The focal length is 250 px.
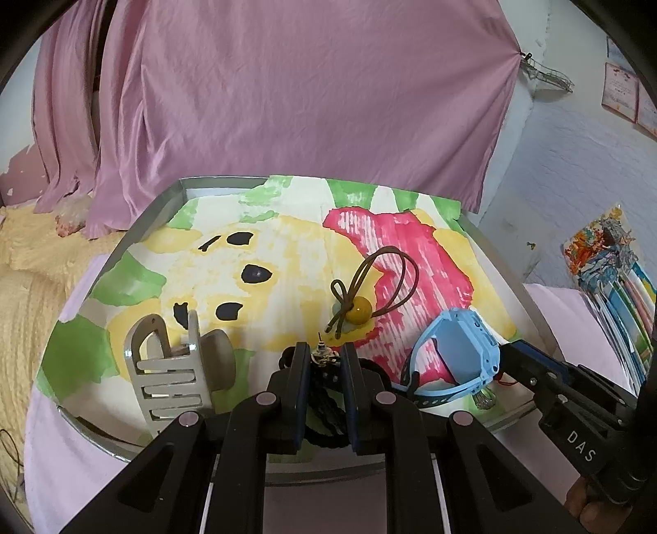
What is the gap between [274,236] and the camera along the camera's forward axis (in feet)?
0.725

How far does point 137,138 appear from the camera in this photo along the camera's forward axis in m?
0.486

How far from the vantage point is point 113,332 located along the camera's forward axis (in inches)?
4.43

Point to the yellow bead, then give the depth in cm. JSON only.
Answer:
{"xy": [359, 312], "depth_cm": 15.2}

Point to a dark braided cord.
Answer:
(325,407)

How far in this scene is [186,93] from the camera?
1.666 feet

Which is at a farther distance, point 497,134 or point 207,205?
point 497,134

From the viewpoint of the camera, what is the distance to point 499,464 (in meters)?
0.043

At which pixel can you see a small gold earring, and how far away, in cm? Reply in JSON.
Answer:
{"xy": [322, 356], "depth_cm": 12.7}

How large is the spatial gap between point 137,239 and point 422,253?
26.8 cm

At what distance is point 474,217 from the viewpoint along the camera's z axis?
1184 millimetres

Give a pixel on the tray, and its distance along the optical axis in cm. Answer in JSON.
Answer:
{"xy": [164, 197], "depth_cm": 19.8}

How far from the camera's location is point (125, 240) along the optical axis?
0.478ft

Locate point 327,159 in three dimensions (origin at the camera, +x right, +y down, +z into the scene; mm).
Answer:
(9, -436, 793)

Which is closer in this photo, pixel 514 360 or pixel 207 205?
pixel 514 360

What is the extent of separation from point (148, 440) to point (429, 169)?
1041 mm

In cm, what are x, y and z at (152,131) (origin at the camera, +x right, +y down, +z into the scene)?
(-51.5, -46.3, 51.7)

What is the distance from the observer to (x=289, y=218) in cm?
24.1

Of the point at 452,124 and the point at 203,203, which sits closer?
the point at 203,203

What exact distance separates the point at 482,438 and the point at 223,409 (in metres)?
0.118

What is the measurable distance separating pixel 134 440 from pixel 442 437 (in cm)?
13.8
